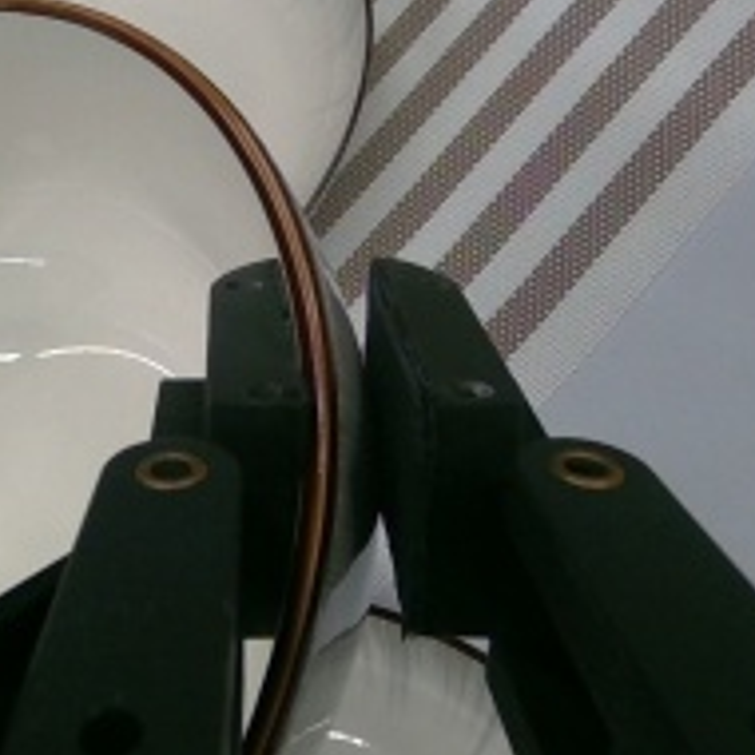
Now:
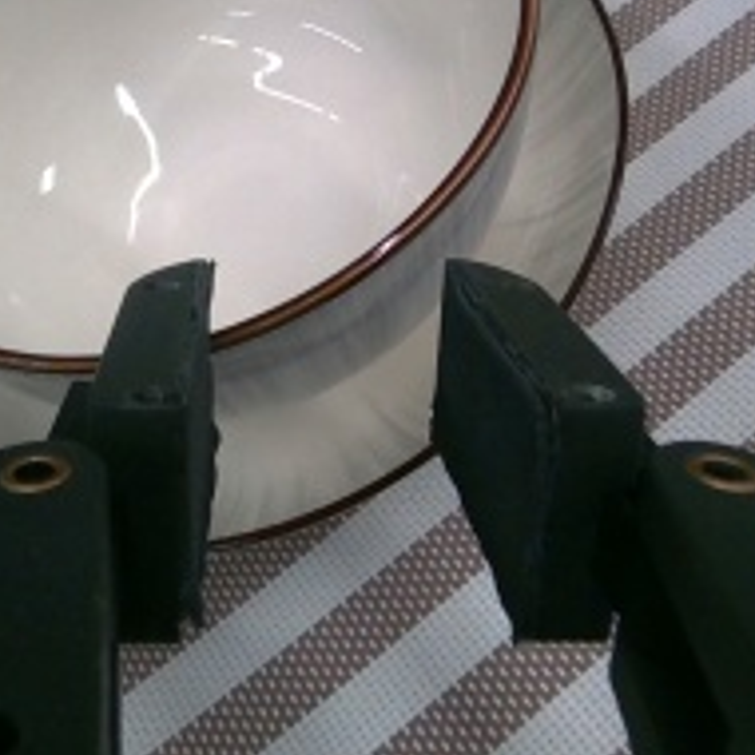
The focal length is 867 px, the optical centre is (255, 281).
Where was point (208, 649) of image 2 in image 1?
hidden
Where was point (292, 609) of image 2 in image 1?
hidden
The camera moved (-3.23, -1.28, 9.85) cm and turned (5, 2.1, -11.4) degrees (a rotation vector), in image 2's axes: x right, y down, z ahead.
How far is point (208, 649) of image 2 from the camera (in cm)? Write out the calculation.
Match in image 1: hidden, so can't triangulate
Depth ≈ 16.0 cm
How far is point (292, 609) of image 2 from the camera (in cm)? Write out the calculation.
Match in image 1: hidden, so can't triangulate
Depth ≈ 15.9 cm
